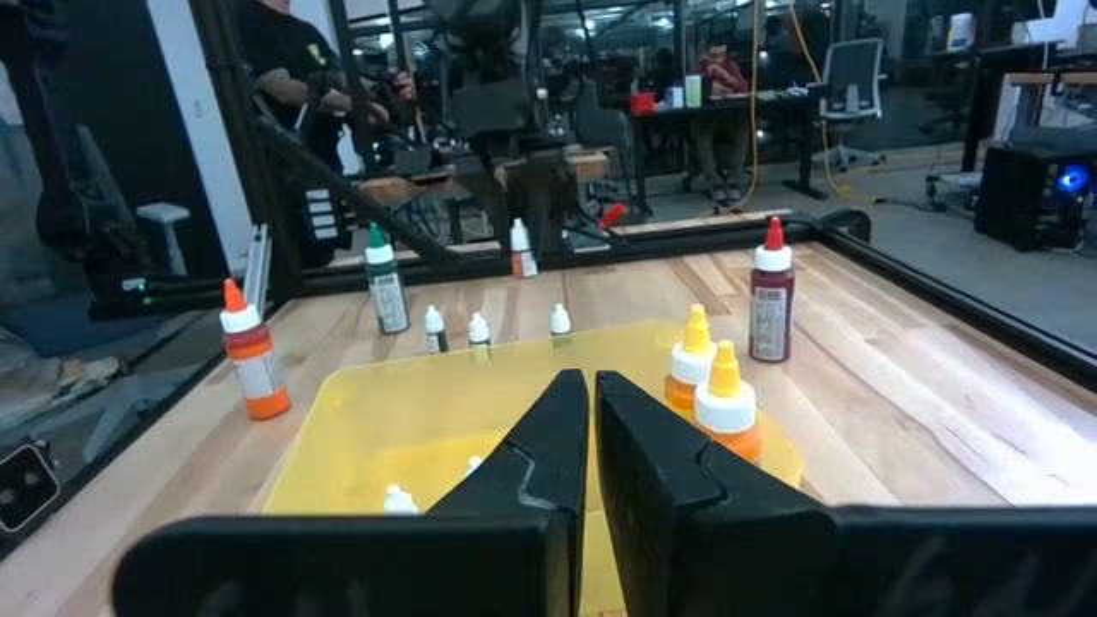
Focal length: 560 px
With equal real widths, which would appear wider in the image: the orange bottle at (725, 393) or the small bottle at (249, 345)? Return JSON. Answer: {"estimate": "the orange bottle"}
Which side of the small bottle at (249, 345), left or right in the camera view, faces away from the orange bottle at (725, 393)? Return JSON. Answer: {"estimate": "left"}
Which way, right or left, should the view swing so the shot moves off the small bottle at (249, 345) and onto the orange bottle at (725, 393)? Return JSON. Answer: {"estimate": "right"}
